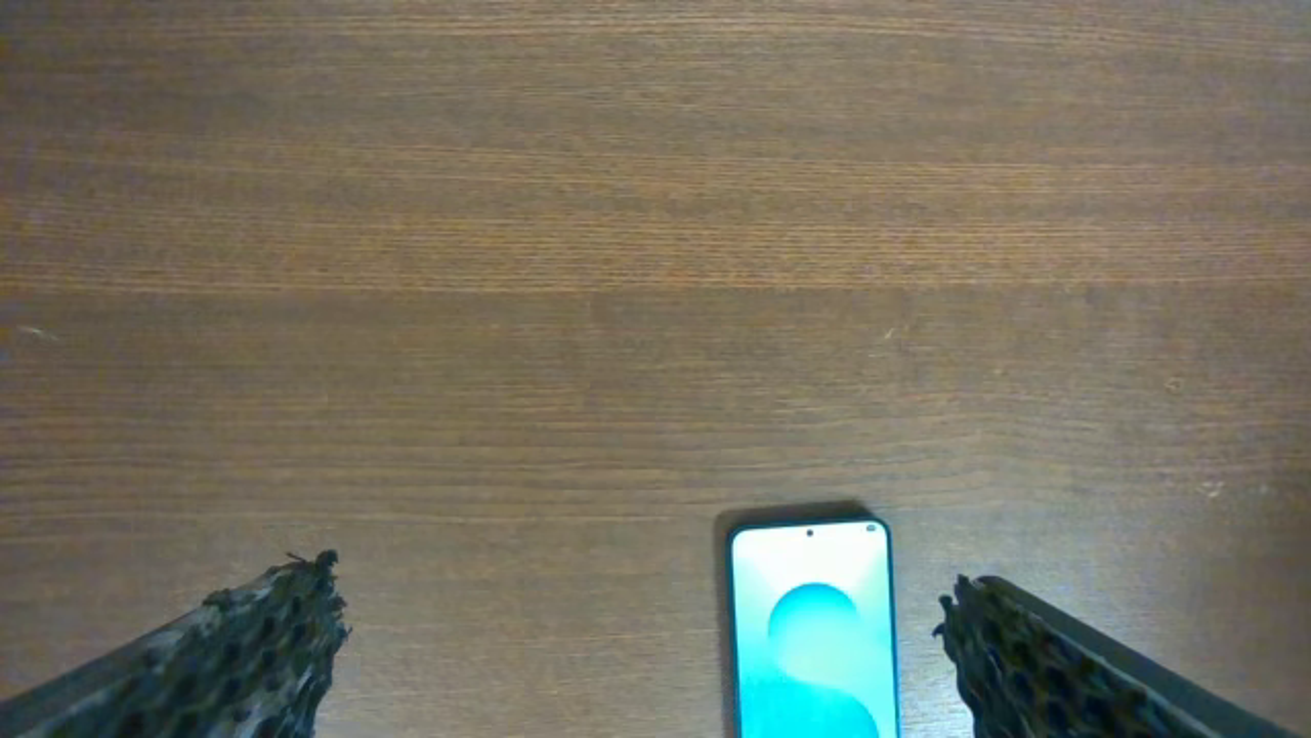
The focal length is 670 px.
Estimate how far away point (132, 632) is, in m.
0.285
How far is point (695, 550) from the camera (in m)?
0.306
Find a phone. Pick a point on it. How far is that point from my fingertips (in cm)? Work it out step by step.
Where the fingertips would meet: pixel (649, 606), depth ≈ 9.5 cm
Phone: pixel (808, 566), depth ≈ 30.0 cm
Ahead = object depth - fingertip depth = 30.0 - 9.5 = 20.5 cm
Right of the fingertips ≈ 6.9 cm
Down from the fingertips ≈ 5.5 cm
Distance = √(ahead² + right² + down²) = √(20.5² + 6.9² + 5.5²) = 22.3 cm
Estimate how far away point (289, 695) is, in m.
0.090
